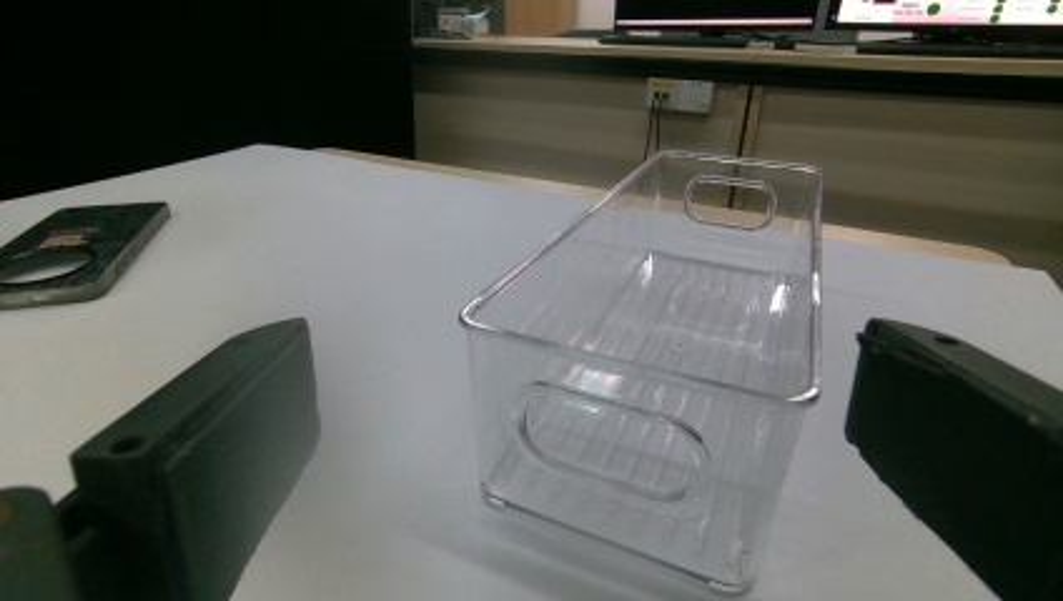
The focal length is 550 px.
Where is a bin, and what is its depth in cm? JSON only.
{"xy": [678, 311], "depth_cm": 31.3}
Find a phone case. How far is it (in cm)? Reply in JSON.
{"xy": [76, 251], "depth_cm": 36.0}
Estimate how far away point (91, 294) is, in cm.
32.2
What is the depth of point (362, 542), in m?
0.179
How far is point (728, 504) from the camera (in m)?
0.148
